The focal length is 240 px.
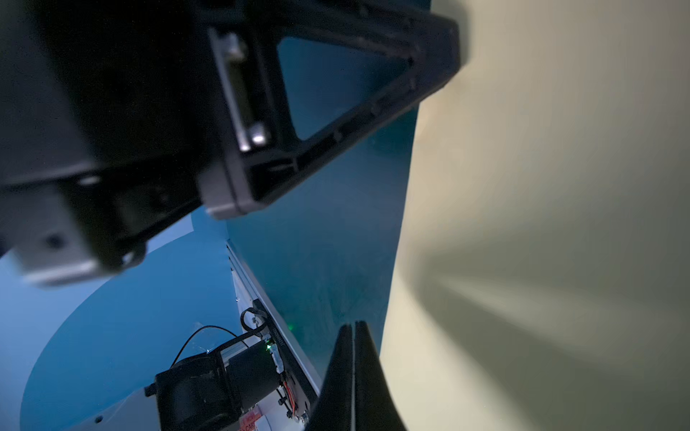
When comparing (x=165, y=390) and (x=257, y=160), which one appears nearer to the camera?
(x=257, y=160)

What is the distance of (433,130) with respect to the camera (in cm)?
8.9

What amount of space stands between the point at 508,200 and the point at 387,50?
57mm

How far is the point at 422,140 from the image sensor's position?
0.308 ft

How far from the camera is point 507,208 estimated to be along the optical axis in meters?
0.076

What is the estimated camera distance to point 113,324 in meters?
0.491

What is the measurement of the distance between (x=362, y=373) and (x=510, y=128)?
0.253 ft

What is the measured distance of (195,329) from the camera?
2.002ft

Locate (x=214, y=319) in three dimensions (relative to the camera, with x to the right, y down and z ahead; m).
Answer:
(-0.348, 0.288, 0.630)

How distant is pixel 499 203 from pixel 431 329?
7.0 centimetres

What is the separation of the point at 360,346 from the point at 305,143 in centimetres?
6.3

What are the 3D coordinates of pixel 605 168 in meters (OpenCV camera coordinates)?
(0.061, -0.007, 0.057)

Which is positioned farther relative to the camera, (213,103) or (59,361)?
(59,361)

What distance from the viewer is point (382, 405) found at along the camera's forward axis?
5.7cm

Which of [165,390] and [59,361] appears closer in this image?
[165,390]

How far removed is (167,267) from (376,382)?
59.6 cm

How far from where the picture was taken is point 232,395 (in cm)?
29.0

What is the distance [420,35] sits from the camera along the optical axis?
0.071 meters

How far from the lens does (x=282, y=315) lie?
1.080 feet

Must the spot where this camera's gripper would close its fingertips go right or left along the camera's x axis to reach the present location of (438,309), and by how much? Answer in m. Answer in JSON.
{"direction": "right", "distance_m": 0.043}

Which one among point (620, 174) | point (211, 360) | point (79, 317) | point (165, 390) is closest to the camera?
point (620, 174)

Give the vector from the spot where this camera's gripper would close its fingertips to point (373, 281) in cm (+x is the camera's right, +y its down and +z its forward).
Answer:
(1.7, -0.5, 5.3)

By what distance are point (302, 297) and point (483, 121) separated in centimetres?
23.2

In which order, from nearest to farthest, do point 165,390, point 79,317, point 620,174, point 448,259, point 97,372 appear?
point 620,174 → point 448,259 → point 165,390 → point 79,317 → point 97,372

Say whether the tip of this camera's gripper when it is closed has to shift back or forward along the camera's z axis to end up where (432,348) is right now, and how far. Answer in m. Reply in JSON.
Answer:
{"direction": "forward", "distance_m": 0.025}

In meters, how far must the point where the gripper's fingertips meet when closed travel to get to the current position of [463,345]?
0.053

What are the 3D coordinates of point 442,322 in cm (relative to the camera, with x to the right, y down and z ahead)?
(4.4, 5.2, 11.0)
